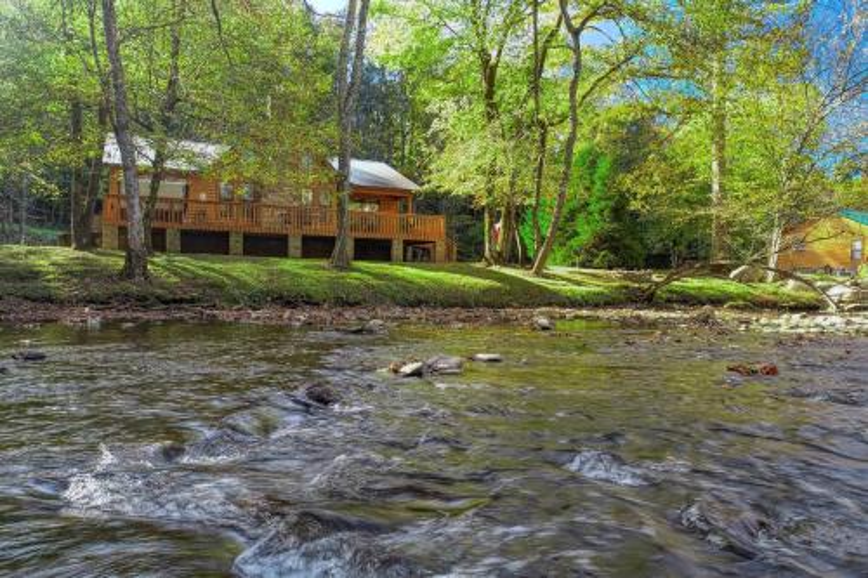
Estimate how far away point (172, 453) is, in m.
3.557
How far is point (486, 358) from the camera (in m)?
7.676
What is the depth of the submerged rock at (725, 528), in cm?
265.4
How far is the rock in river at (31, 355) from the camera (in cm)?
698.0
